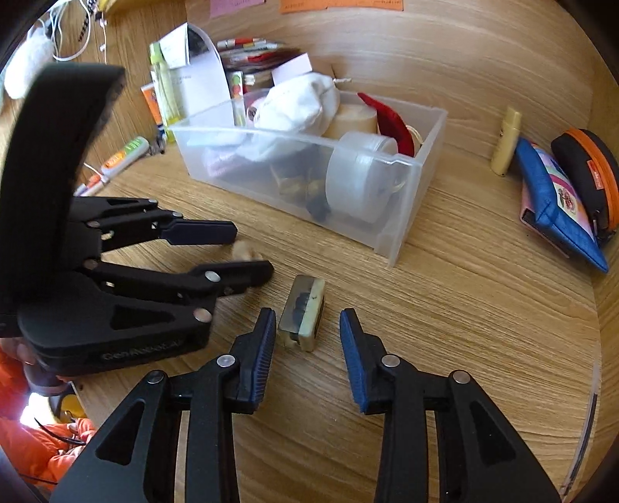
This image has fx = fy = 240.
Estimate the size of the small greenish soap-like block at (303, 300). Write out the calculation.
Real size ≈ 3.6 cm
Endpoints: (295, 343), (309, 275)
Size in the image = √((309 - 295)² + (343 - 275)²) = 69 px
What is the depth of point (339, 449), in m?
0.087
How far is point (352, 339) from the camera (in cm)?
9.4
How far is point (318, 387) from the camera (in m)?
0.111
